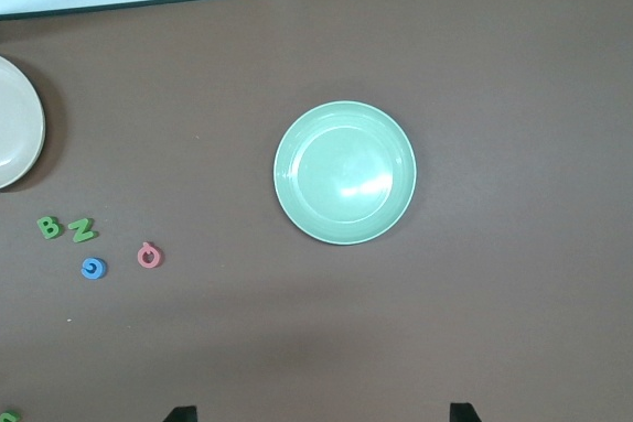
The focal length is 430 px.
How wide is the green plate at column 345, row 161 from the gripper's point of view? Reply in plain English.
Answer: About 196 millimeters across.
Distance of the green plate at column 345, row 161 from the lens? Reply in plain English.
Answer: I'd say 611 millimeters.
